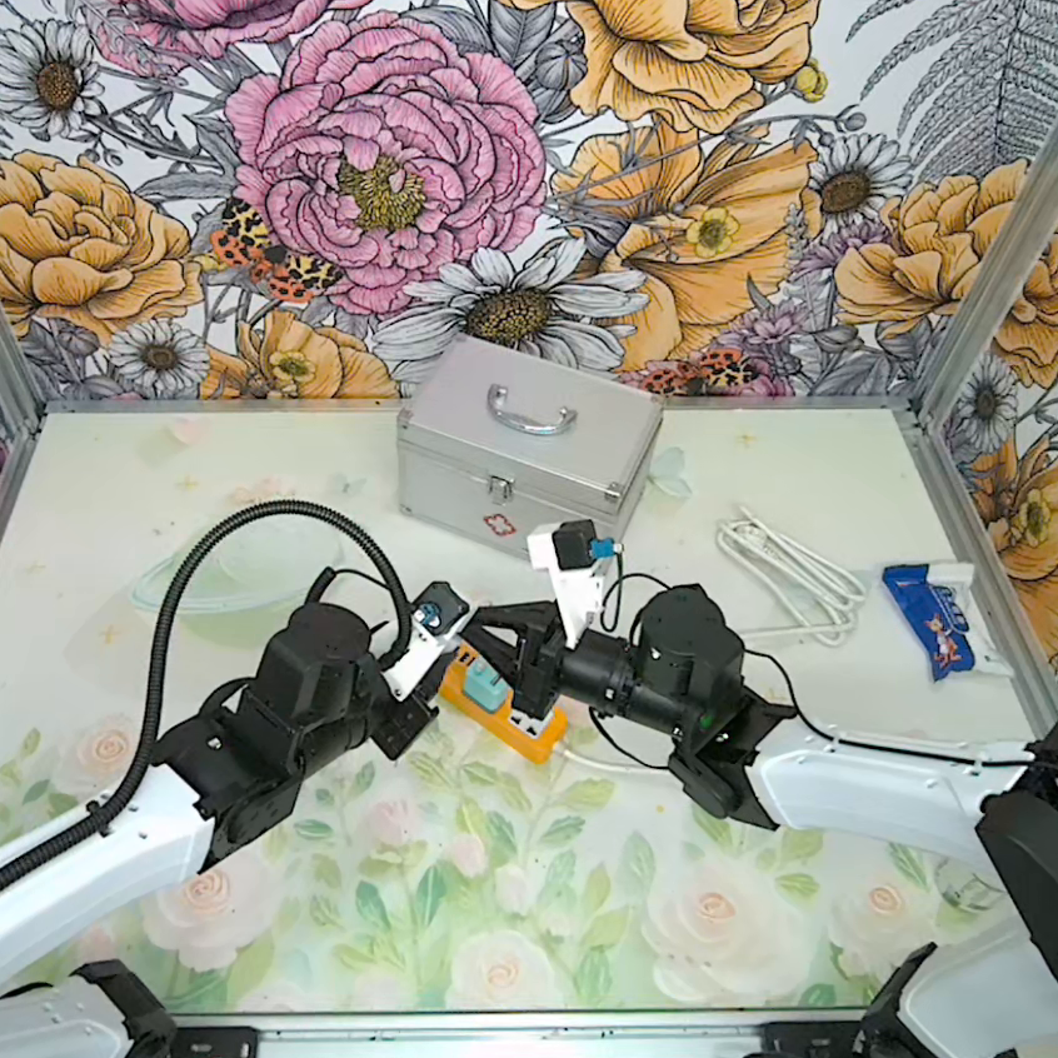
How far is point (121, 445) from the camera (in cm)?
121.2
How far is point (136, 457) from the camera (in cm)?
119.9
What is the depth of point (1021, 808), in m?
0.47
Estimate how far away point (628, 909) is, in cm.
84.1
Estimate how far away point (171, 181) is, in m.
1.03
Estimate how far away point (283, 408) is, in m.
1.27
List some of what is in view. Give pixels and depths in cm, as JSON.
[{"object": "blue snack packet", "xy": [937, 615], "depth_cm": 99.6}, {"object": "white power strip cable", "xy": [821, 598], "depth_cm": 103.1}]
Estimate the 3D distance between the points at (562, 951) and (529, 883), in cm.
6.1
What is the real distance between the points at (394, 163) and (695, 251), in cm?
36.2
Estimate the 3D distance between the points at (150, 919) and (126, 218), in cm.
72.7
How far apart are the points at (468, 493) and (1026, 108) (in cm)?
69.3
